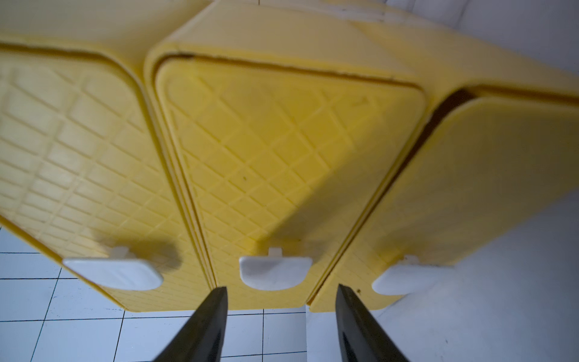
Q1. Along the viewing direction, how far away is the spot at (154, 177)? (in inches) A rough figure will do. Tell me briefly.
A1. It's roughly 3 inches from the lens.

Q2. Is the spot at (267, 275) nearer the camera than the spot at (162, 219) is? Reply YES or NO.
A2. NO

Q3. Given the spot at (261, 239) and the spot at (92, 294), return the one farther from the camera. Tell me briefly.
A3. The spot at (92, 294) sits farther back.

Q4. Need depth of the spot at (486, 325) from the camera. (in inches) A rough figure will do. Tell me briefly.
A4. 4 inches from the camera.

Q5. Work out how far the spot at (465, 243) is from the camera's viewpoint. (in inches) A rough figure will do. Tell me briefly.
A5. The depth is 4 inches.

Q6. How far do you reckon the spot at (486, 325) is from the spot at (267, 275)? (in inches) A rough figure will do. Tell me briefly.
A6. 5 inches

